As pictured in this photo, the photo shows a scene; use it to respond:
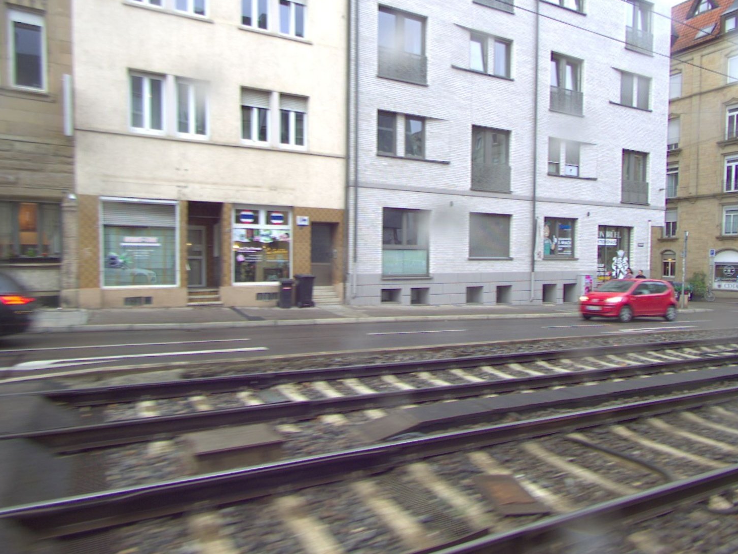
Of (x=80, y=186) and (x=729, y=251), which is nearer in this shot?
(x=80, y=186)

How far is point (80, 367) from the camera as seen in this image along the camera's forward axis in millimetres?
13602

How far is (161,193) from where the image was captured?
1456 centimetres

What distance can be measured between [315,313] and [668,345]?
8883mm

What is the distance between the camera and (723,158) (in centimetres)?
3790

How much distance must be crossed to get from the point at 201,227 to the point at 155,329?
594cm

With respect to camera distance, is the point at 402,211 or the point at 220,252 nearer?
the point at 220,252

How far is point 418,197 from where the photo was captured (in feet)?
62.3

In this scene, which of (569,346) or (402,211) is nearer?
(569,346)

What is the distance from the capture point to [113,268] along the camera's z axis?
14249 mm

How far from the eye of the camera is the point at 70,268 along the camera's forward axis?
13448 mm

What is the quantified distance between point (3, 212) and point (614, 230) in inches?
990

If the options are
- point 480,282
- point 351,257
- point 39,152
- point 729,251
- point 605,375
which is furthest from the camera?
point 729,251

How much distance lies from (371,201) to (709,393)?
12.7 meters

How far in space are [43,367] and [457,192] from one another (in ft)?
52.6

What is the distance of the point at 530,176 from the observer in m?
21.8

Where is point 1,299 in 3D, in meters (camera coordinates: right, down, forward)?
(-6.42, 0.37, 8.47)

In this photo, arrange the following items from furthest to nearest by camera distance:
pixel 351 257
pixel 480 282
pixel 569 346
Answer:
1. pixel 480 282
2. pixel 351 257
3. pixel 569 346

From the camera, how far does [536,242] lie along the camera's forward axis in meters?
21.9

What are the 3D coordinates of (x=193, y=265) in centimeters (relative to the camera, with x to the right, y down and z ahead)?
(-609, -39, 1706)

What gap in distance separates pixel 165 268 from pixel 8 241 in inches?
225

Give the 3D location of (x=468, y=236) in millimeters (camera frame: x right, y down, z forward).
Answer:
(4050, -1595, 20588)

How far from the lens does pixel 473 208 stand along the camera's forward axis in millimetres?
20426
